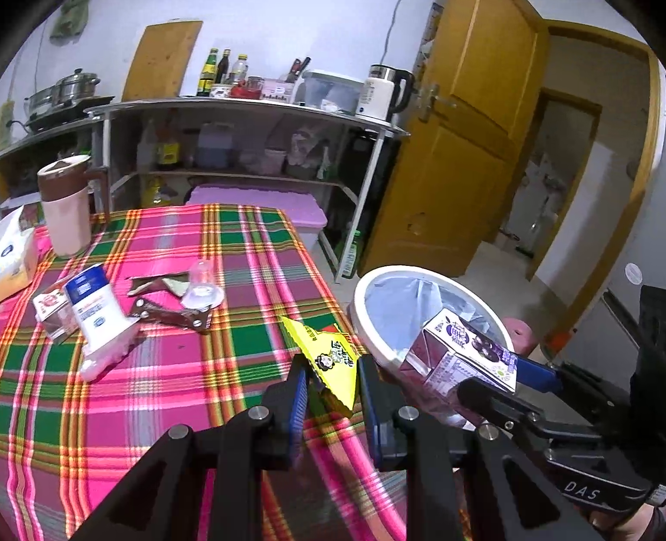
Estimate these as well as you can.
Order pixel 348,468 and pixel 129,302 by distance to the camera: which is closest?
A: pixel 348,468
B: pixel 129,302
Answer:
A
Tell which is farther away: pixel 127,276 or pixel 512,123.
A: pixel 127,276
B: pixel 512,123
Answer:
B
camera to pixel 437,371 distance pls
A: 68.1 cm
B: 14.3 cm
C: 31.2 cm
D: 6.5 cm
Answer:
B
